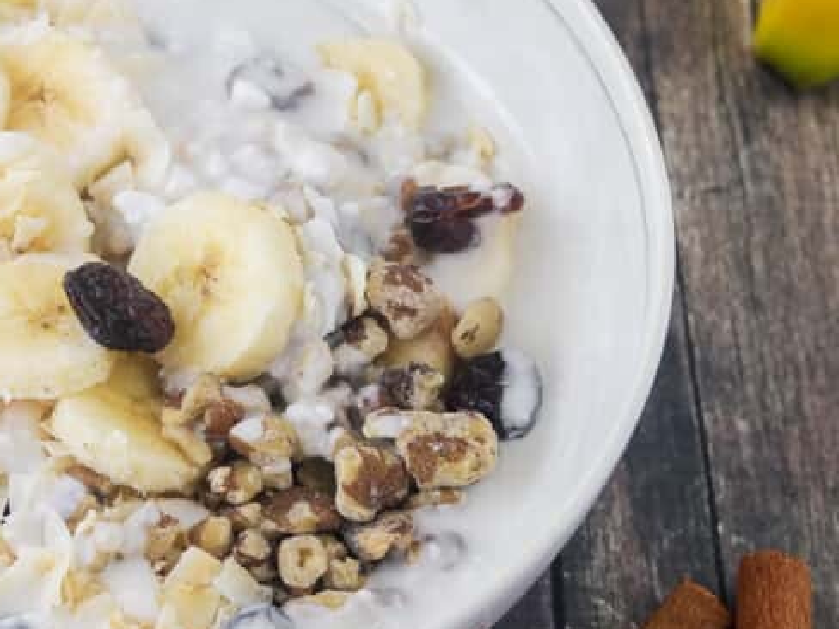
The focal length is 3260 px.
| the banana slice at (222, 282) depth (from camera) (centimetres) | 52.0 |
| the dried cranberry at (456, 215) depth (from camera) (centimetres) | 54.1 |
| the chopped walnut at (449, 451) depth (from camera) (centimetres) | 50.5 |
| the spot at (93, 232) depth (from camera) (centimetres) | 53.8 |
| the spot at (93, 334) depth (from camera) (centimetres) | 50.9 |
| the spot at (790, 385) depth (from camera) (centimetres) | 56.6 |
